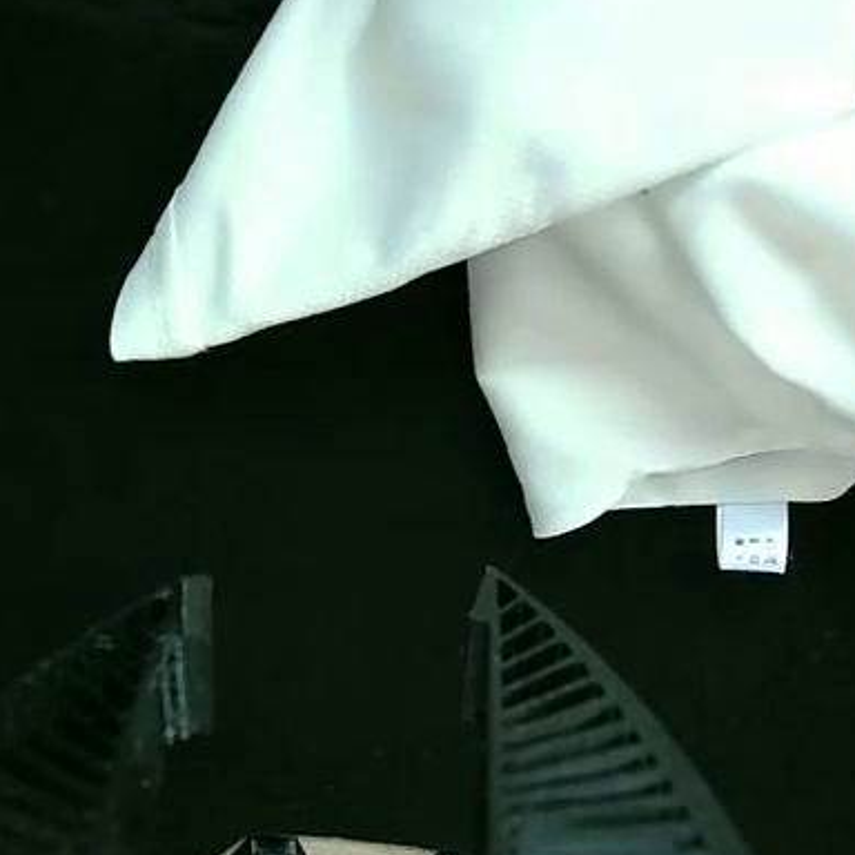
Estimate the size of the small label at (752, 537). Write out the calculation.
Actual span ≈ 1.7 cm
Endpoints: (752, 504), (752, 571)
Apparent span = 571 − 504 = 67 px
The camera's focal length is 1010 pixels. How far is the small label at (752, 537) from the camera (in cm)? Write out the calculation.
Depth = focal length × actual span ÷ apparent span = 1010 × 1.7 ÷ 67 = 25.6 cm
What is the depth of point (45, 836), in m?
0.088
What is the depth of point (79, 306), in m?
0.222
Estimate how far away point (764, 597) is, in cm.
25.9
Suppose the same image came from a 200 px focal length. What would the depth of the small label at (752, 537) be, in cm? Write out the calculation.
Depth = focal length × actual span ÷ apparent span = 200 × 1.7 ÷ 67 = 5.1 cm
